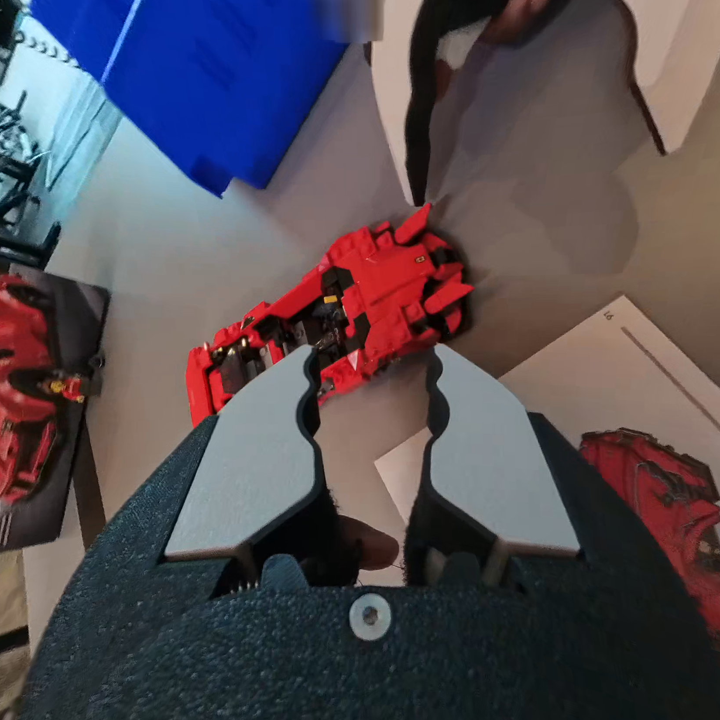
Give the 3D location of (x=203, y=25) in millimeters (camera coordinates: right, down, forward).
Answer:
(-76, -162, 181)

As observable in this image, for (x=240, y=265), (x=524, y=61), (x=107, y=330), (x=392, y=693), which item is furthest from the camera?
(x=107, y=330)

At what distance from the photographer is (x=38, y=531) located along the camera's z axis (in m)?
0.35

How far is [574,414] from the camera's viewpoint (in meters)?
0.13

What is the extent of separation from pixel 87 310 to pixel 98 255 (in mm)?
89

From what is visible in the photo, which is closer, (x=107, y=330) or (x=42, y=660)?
(x=42, y=660)

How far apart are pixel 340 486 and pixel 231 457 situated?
11.4 cm

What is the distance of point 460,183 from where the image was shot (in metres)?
0.17

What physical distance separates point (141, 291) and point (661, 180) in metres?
0.38

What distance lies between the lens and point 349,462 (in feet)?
0.60

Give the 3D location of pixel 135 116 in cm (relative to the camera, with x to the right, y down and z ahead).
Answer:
(-11.1, -12.1, 18.5)

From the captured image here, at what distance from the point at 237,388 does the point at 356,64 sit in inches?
8.42

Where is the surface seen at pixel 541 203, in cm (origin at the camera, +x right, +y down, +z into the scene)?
(7.8, -6.7, 15.1)

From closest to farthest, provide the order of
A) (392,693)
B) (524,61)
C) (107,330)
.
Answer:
(392,693), (524,61), (107,330)

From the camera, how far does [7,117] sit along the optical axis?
136.32 inches

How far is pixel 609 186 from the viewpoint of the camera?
13.7cm

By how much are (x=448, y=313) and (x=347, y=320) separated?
0.168 feet

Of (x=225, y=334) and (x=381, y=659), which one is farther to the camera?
(x=225, y=334)

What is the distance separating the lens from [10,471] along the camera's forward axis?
0.33 meters

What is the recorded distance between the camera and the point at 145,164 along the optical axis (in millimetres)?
381

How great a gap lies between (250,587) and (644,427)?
5.20 inches

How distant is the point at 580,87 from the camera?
150 millimetres
